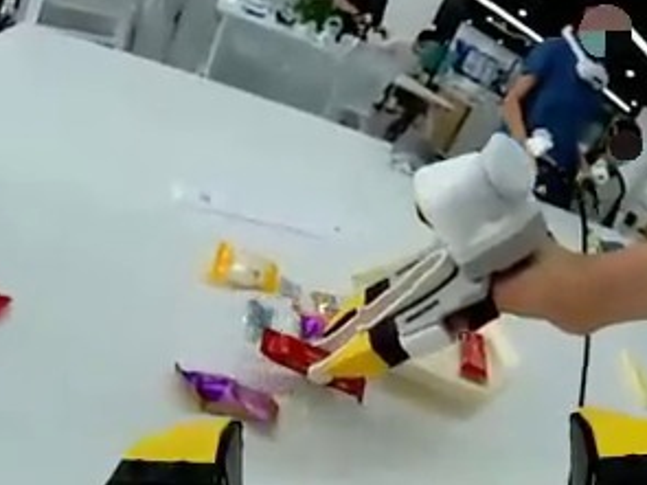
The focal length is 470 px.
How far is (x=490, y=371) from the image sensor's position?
48.6 cm

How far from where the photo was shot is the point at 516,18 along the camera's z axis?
4.772 metres

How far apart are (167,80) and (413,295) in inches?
32.55

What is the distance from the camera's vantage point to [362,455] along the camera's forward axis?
1.123ft

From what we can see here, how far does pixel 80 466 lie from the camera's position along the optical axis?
0.237 meters

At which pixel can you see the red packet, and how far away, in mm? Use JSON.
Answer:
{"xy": [294, 352], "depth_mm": 355}

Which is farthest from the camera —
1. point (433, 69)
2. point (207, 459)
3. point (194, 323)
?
point (433, 69)

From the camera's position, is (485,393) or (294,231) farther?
(294,231)

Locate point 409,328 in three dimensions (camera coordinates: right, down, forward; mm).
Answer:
(56, 57, 302)

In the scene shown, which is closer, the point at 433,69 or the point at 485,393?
the point at 485,393

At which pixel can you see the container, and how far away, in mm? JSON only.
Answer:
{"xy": [501, 363], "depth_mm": 505}

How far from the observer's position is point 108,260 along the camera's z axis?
1.334ft

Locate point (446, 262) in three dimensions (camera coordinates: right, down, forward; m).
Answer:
(0.083, 0.014, 0.310)

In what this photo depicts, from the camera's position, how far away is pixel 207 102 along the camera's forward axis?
91.0 cm

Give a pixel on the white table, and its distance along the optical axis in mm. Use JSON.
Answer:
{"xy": [14, 148], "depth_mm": 468}

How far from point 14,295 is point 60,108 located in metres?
0.401

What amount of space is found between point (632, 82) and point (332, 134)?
5139mm

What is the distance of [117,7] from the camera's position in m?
1.753

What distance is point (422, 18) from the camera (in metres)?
4.819

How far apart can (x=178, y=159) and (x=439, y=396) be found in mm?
468
